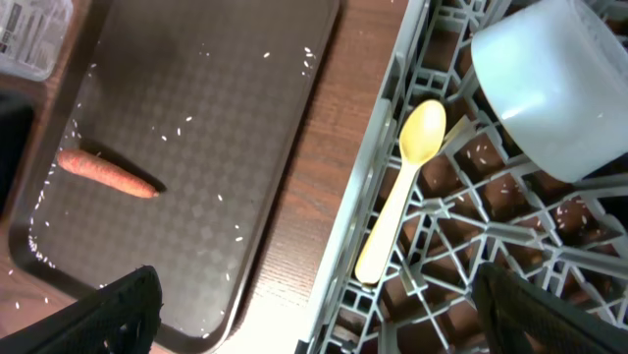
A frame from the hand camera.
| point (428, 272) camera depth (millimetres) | 267 |
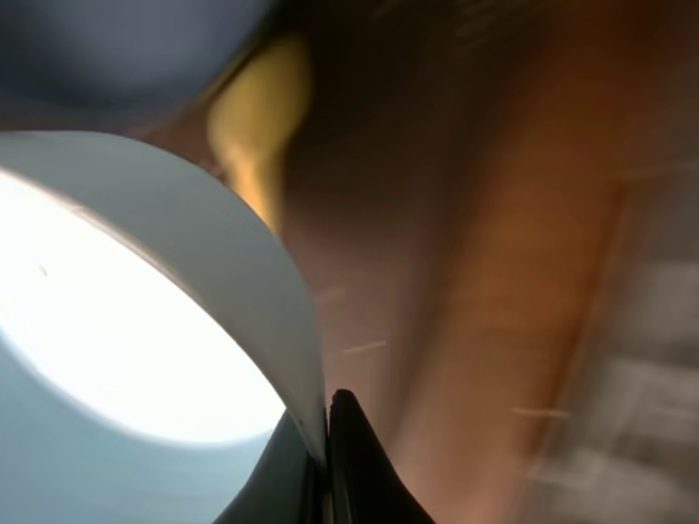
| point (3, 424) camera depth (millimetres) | 126 |
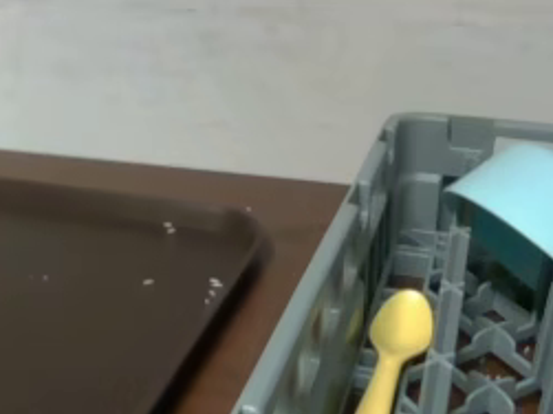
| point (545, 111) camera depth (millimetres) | 556 |
